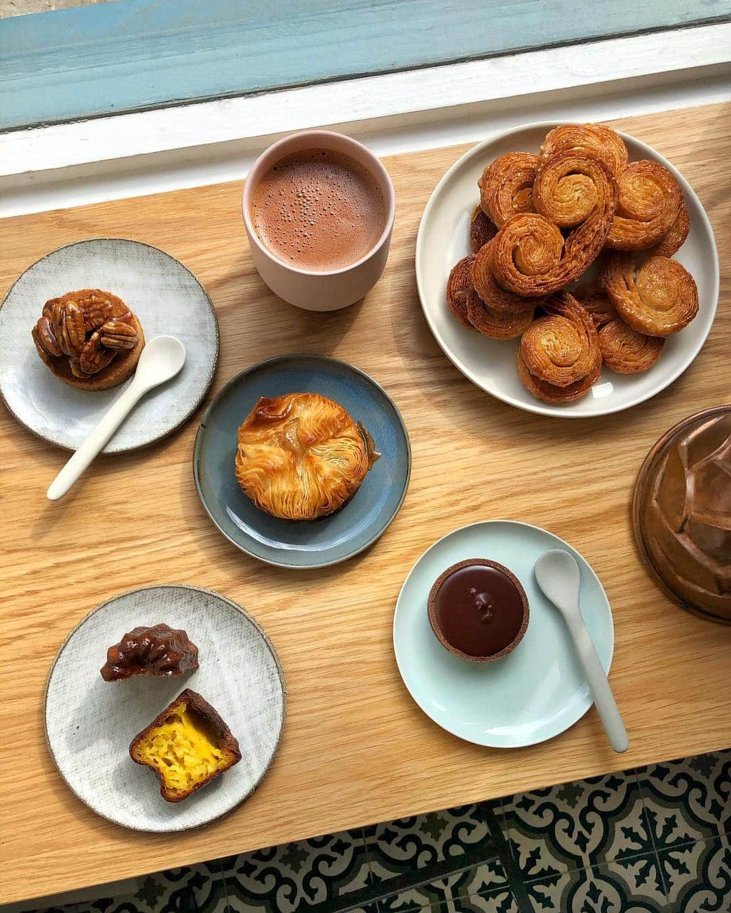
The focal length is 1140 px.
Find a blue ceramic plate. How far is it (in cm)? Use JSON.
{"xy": [514, 677], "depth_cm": 73.2}
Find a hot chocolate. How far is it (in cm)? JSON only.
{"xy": [319, 211], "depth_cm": 69.4}
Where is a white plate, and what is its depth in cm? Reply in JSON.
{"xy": [501, 354], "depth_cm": 74.3}
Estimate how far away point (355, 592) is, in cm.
73.2
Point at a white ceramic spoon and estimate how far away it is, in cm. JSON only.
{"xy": [566, 604], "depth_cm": 72.4}
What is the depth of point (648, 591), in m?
0.74
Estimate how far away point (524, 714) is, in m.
0.73
